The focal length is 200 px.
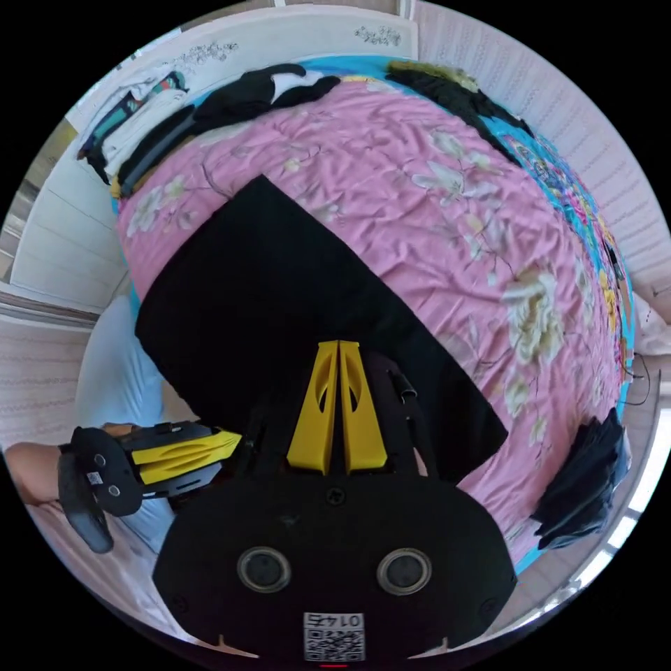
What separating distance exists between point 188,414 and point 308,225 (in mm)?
252

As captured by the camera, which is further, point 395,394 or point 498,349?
point 498,349

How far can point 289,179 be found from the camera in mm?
211

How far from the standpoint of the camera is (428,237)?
20.0 cm

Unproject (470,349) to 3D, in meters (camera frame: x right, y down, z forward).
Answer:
(0.148, 0.007, 0.182)

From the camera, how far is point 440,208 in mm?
202

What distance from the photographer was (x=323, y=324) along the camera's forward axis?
0.585 ft

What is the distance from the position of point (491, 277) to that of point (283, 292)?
0.249 meters

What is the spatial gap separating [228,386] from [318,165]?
0.306 meters

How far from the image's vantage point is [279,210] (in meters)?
0.176

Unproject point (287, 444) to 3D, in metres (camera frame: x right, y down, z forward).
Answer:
(-0.016, 0.036, 0.063)

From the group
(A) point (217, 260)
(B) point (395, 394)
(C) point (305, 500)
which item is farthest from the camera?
(A) point (217, 260)

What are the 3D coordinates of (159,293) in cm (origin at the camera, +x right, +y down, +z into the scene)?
(-21.3, -6.0, 18.2)

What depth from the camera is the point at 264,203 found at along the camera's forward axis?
17.5 centimetres

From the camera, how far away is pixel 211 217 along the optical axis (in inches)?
7.18

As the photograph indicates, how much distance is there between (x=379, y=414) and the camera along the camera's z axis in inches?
2.92

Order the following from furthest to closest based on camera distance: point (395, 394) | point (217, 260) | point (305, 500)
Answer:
point (217, 260) > point (395, 394) > point (305, 500)

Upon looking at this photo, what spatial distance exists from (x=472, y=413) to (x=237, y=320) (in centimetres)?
25.9

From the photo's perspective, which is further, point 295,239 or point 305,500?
point 295,239

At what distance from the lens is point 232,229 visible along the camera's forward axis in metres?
0.173

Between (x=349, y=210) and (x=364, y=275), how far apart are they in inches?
3.88

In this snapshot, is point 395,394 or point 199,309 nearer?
point 395,394

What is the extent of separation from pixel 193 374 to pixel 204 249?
0.138 meters
